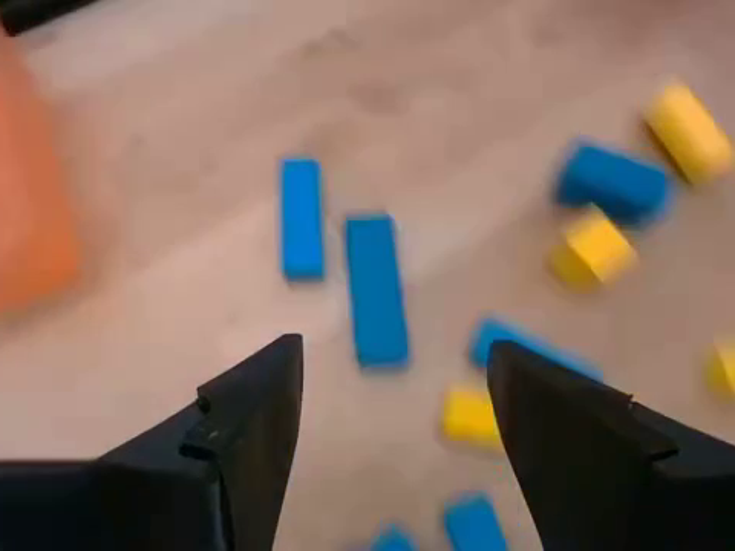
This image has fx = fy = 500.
Operator: Which one is deeper in the image, the spot at pixel (256, 256) or the spot at pixel (637, 81)?
Robot: spot at pixel (637, 81)
Operator: What's the 3D distance the spot at pixel (124, 288) to the spot at pixel (521, 57)? In centimetres, please. Number only.
Robot: 32
Operator: how far apart the spot at pixel (256, 256) and the spot at pixel (559, 245)
In centimetres, please. Number only.
Robot: 18
